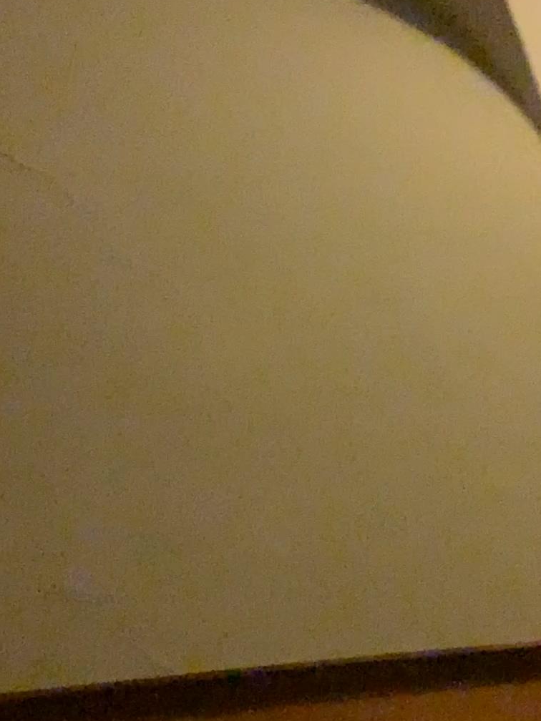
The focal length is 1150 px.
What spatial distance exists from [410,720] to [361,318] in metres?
0.91

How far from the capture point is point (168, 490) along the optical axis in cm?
237

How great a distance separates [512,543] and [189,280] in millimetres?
920

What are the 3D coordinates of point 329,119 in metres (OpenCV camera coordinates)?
(0.15, -0.62, 2.95)

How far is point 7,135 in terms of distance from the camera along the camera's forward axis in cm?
275

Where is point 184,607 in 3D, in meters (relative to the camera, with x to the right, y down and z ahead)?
(-0.17, 0.48, 2.26)

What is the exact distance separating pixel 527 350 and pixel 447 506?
0.47 m

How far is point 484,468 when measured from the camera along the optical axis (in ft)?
8.24

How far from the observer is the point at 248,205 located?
2.77 metres

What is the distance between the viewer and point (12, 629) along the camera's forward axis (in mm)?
2180

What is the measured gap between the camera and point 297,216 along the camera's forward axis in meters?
2.77

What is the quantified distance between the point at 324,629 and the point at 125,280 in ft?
2.92

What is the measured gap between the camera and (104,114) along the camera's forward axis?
9.28ft

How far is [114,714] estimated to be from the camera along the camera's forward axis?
2.09 meters

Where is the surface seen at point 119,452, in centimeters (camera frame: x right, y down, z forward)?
(-31, 19, 240)

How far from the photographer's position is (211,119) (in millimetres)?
2880
